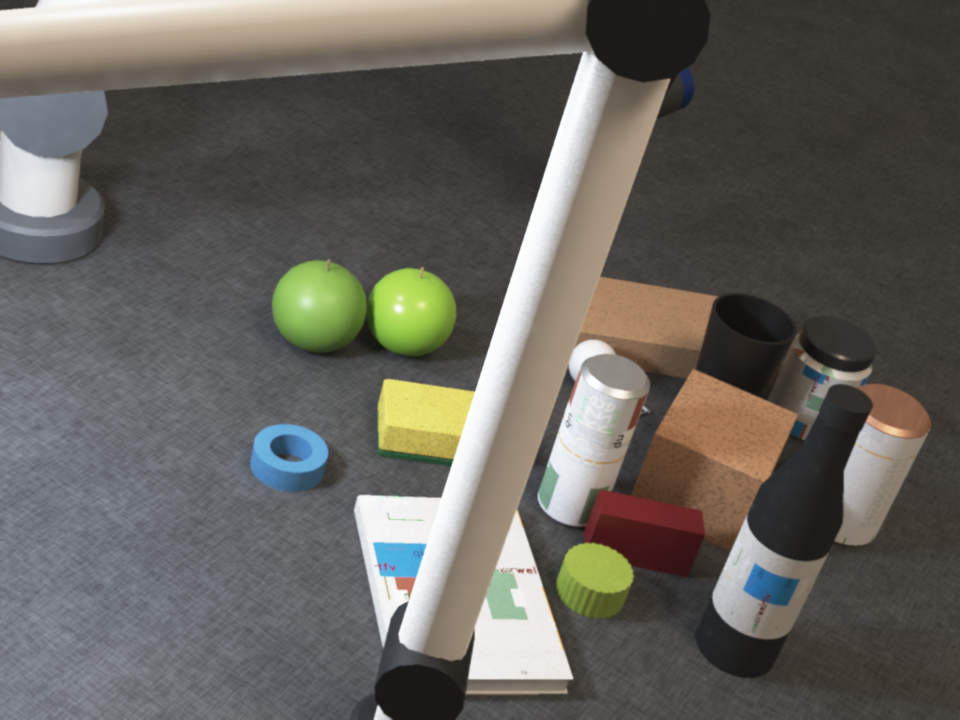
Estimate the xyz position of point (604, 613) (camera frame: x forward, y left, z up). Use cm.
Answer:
(110.9, -9.0, -18.3)

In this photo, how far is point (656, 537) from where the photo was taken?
3.771ft

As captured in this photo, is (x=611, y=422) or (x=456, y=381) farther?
(x=456, y=381)

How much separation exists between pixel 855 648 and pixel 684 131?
833 millimetres

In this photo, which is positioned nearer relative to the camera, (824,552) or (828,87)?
(824,552)

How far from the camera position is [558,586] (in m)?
1.12

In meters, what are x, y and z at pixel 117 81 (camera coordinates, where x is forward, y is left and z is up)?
(0.706, 0.166, 0.128)

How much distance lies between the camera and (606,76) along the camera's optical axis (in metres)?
0.68

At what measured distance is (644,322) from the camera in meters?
1.39

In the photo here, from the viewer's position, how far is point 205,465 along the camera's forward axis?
114.6cm

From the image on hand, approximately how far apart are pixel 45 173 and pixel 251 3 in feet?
2.12

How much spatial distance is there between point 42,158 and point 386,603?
1.621 feet

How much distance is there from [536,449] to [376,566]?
1.011 ft

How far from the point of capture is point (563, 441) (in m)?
1.15

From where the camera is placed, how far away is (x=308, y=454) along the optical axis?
1169mm

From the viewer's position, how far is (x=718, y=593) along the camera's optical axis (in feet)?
3.56

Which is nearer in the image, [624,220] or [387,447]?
[387,447]
